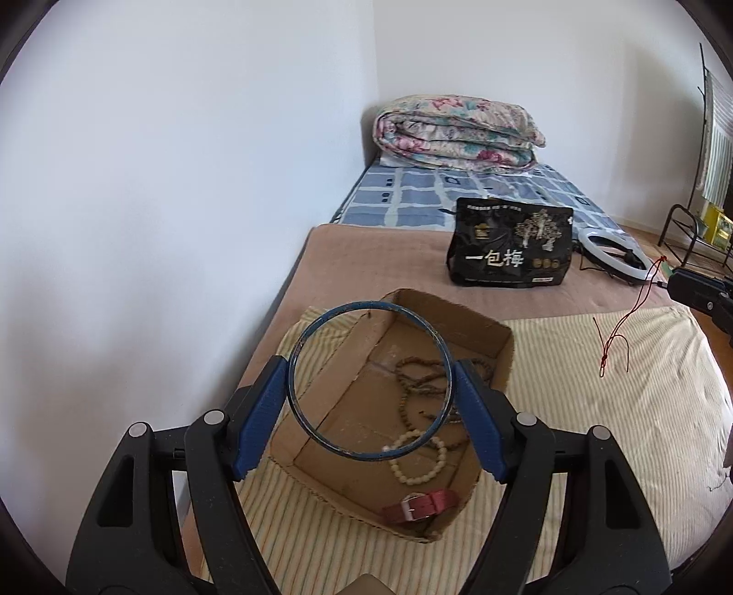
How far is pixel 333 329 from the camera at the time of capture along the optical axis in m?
0.40

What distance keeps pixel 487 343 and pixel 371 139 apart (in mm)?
1159

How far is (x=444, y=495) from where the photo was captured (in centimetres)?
17.9

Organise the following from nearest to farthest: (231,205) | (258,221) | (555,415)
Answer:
(555,415), (231,205), (258,221)

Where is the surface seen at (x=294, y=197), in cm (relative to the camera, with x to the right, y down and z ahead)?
(-14.0, -17.7, 51.4)

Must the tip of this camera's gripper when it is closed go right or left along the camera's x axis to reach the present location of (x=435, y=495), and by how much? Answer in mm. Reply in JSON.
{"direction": "right", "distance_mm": 54}

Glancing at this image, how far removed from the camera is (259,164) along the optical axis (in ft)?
1.23

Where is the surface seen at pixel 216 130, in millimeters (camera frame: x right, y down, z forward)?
(-182, -191, 265)

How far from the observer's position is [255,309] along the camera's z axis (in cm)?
41.2

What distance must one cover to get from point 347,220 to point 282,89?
386mm

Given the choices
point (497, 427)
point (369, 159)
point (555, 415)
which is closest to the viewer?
point (497, 427)

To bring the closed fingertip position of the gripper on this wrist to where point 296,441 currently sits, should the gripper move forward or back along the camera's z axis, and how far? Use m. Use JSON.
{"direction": "forward", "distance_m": 0.120}

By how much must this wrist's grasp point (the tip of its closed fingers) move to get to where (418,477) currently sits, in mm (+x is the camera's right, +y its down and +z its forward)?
(50, 151, 99)

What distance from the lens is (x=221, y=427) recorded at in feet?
0.22

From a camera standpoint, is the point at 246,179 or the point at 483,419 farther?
the point at 246,179

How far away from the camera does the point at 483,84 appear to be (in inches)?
45.35

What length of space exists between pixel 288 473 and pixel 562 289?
20.89 inches

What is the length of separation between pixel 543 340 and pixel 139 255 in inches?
20.13

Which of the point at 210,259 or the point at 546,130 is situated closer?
the point at 210,259

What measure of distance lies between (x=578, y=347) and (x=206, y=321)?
1.713 feet

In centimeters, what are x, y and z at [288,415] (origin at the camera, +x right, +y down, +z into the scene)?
(-7.2, 11.7, 23.5)

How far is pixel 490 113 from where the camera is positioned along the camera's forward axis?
884 millimetres

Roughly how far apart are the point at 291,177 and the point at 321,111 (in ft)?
0.79

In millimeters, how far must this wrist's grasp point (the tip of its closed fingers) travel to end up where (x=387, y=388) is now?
206

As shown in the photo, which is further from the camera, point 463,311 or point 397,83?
point 397,83

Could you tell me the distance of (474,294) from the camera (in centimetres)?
45.3

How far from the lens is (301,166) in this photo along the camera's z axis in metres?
0.53
